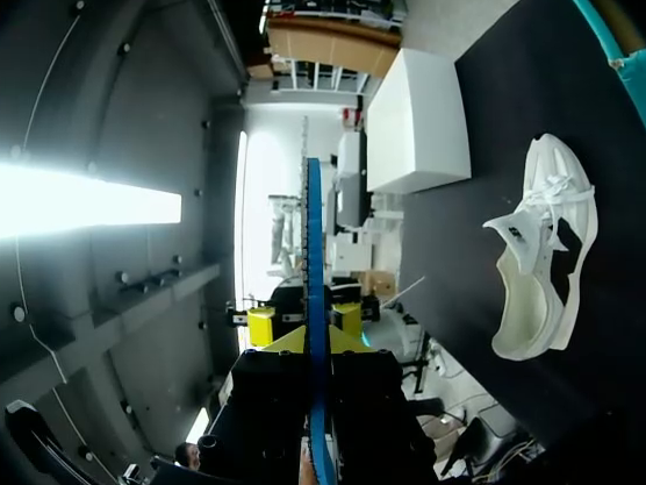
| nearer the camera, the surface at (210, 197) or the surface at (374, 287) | the surface at (374, 287) |
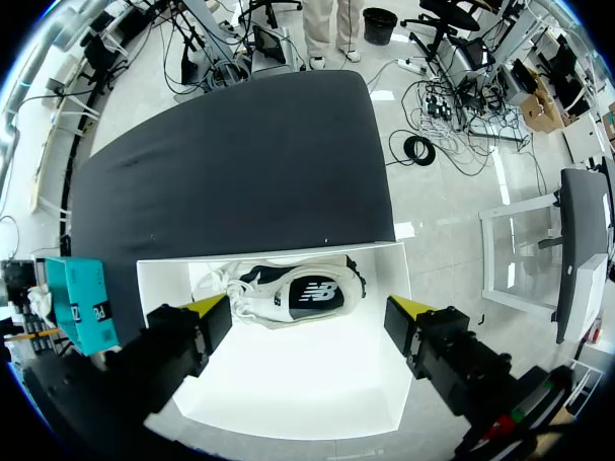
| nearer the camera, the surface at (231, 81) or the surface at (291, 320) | the surface at (291, 320) |
